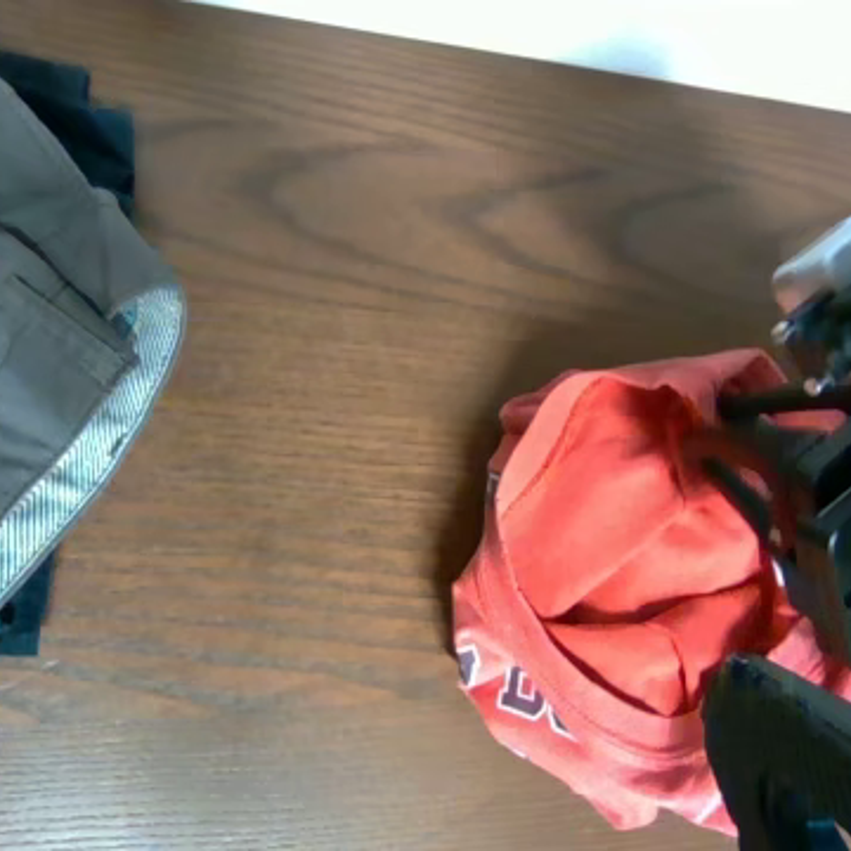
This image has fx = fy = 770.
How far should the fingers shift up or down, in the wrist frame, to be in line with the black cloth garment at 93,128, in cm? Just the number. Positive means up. 4.1
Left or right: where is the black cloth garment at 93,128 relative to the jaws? left
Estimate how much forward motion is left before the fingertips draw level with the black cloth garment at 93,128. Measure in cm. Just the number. 29.2
